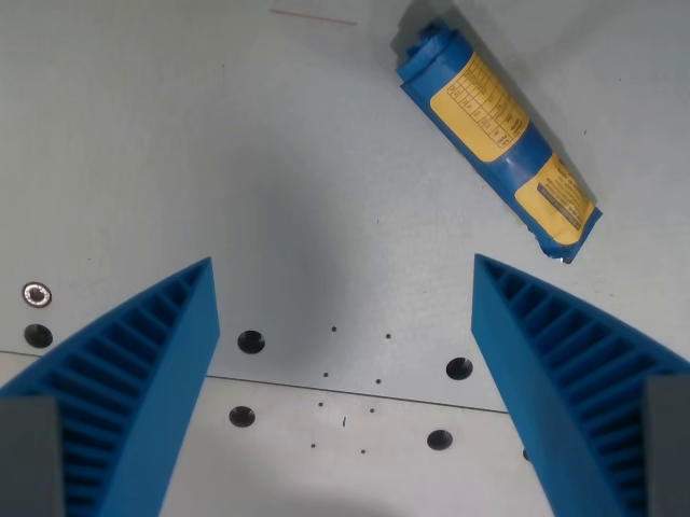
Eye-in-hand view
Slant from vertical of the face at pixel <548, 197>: 85 deg
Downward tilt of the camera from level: 66 deg
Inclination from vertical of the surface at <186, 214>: 90 deg
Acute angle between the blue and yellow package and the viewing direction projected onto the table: 43 deg
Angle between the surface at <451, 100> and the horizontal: 18 deg
